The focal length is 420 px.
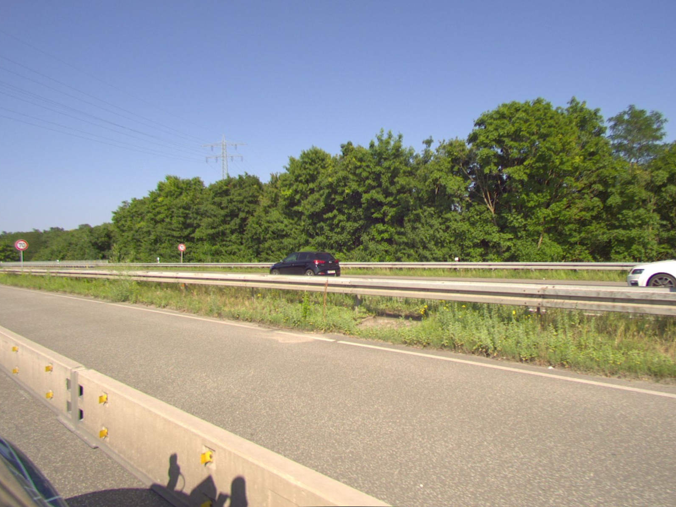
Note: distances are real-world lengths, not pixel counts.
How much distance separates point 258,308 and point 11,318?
262 inches

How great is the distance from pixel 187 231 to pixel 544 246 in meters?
37.4

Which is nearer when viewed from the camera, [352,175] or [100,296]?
[100,296]

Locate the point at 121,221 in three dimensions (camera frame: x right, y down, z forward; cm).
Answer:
(-3026, -433, 6017)

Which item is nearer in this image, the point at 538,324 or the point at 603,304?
the point at 603,304

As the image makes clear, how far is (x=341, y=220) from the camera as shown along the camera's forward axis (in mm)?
32125

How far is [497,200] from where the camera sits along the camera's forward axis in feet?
90.3

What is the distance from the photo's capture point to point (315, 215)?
113ft

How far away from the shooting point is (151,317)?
36.9ft

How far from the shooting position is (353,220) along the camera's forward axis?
3197 cm

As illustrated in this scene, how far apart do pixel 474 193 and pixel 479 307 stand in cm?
2303

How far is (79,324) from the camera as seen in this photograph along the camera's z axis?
33.6 ft

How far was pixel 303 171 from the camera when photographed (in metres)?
35.2

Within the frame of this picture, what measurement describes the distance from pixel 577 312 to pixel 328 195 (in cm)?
2731

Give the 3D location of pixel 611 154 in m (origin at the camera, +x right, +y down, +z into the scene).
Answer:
(17.13, -5.99, 25.74)

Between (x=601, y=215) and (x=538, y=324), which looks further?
(x=601, y=215)

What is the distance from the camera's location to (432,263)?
2771 cm

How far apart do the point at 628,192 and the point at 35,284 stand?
3248 cm

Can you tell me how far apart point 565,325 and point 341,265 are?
12.4 meters

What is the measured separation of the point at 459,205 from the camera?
2815 cm

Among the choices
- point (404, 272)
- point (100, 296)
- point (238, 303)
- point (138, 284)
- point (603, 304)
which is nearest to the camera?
point (603, 304)

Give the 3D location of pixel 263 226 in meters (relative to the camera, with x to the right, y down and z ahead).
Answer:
(-7.04, -2.50, 39.95)

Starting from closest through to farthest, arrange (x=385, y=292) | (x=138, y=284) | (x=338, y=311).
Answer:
(x=385, y=292)
(x=338, y=311)
(x=138, y=284)
